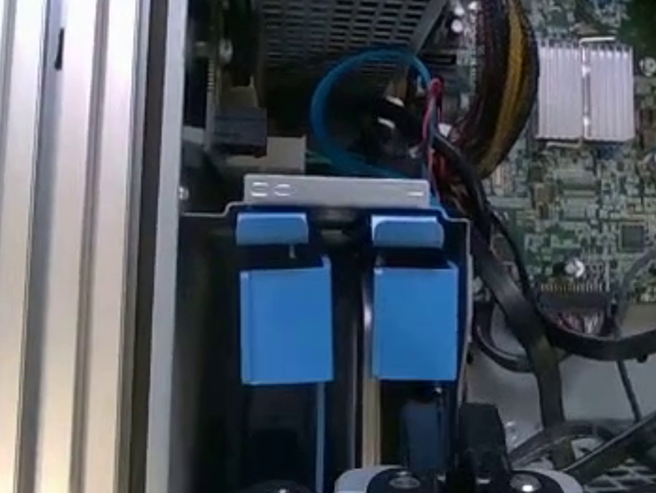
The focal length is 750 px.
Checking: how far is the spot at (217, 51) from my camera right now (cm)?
19.4
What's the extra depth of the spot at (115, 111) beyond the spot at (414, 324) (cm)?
15.6
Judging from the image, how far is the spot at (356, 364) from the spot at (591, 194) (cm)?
17.8
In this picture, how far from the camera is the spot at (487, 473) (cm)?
12.5
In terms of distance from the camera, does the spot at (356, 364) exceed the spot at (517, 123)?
No
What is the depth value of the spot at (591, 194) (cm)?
31.7
